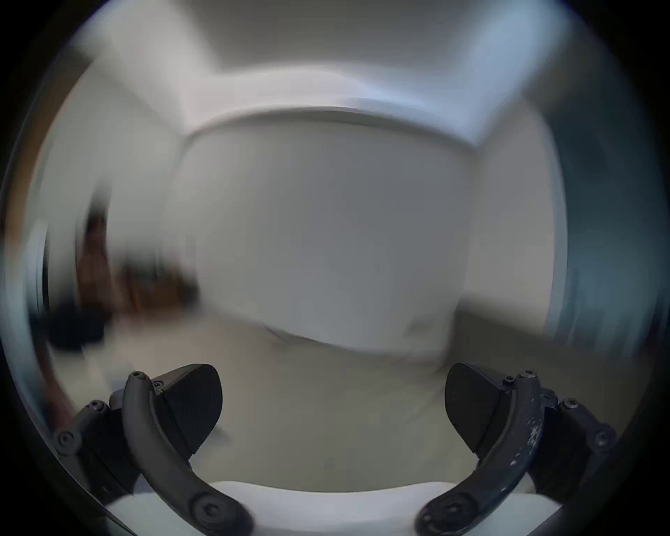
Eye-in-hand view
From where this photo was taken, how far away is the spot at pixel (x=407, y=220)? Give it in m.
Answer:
About 1.349 metres.
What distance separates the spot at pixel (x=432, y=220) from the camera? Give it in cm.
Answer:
About 131.3 centimetres.
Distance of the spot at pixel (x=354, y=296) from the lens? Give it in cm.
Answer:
About 140.0 centimetres.
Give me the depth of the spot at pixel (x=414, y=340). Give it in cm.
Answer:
About 130.4 centimetres.
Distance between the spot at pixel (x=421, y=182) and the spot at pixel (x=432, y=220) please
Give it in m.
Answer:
About 0.315 metres.
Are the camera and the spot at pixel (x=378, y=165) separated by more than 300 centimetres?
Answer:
No.
